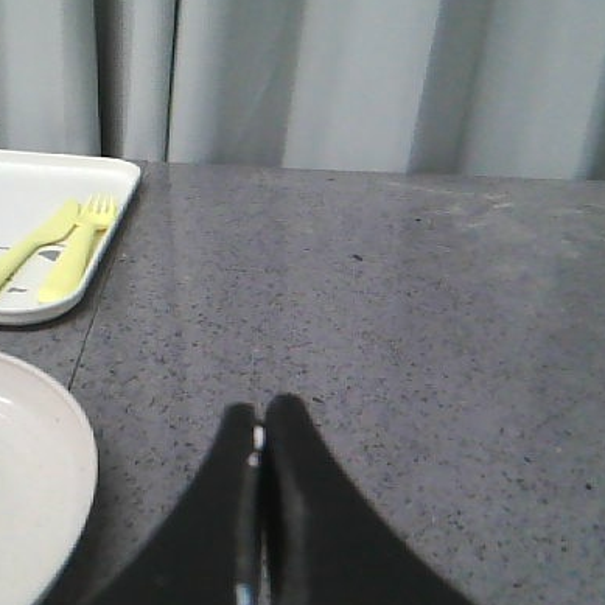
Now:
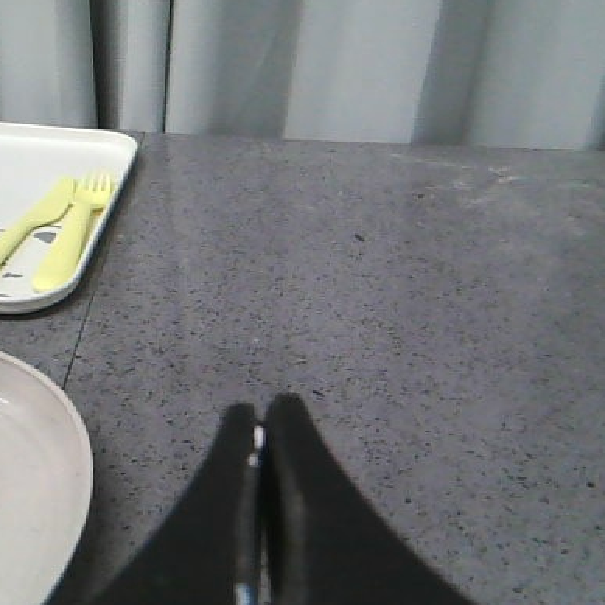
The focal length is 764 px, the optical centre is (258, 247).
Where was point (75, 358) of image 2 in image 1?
[79, 366]
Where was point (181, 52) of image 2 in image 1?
[183, 82]
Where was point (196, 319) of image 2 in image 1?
[198, 331]
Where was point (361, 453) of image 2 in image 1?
[361, 456]
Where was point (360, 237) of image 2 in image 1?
[358, 257]
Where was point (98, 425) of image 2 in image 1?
[101, 429]
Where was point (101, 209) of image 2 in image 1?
[105, 229]
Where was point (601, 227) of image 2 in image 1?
[595, 250]
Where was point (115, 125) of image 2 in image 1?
[119, 153]
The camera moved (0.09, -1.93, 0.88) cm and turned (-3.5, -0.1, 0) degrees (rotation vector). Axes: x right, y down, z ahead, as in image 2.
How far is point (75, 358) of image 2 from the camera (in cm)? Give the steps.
Match in image 1: (79, 366)
Lens distortion: small
Without the rotation = (79, 366) rotated by (3.5, 0.1, 0) degrees = (82, 319)
Disparity in y = 319 - 358 = -39 px
Pixels from centre = 319 - 247 = 72 px
Depth = (focal length · move down - pixels from centre · move ahead) / disparity = (764 · (-1.93) - 72 · 0.88) / (-39) = (-1474.52 - 63.36) / (-39) = -1537.88 / (-39) = 39.4 cm
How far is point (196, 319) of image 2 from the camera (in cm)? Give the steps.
Match in image 1: (198, 331)
Lens distortion: small
Without the rotation = (198, 331) rotated by (3.5, 0.1, 0) degrees = (200, 284)
Disparity in y = 284 - 319 = -35 px
Pixels from centre = 284 - 247 = 37 px
Depth = (focal length · move down - pixels from centre · move ahead) / disparity = (764 · (-1.93) - 37 · 0.88) / (-35) = (-1474.52 - 32.56) / (-35) = -1507.08 / (-35) = 43.1 cm
